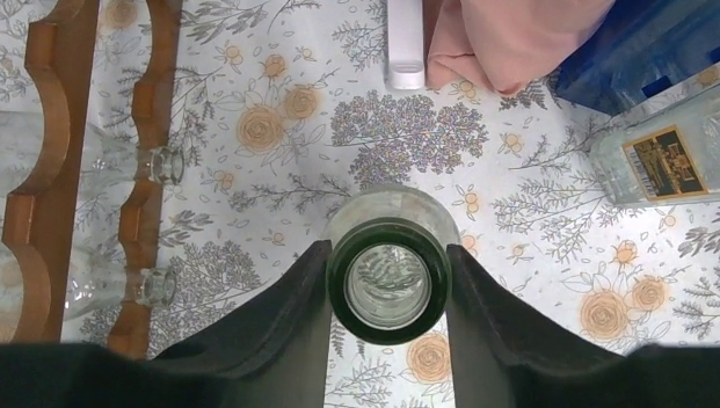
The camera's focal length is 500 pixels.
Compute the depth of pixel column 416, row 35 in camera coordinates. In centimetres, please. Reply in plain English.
Its depth is about 40 centimetres.
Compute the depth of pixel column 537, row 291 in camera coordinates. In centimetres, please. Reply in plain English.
Its depth is about 40 centimetres.
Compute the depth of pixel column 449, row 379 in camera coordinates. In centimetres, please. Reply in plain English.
Its depth is about 41 centimetres.
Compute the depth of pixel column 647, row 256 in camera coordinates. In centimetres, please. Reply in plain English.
Its depth is about 40 centimetres.
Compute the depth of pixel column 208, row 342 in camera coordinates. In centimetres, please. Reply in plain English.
Its depth is about 8 centimetres.
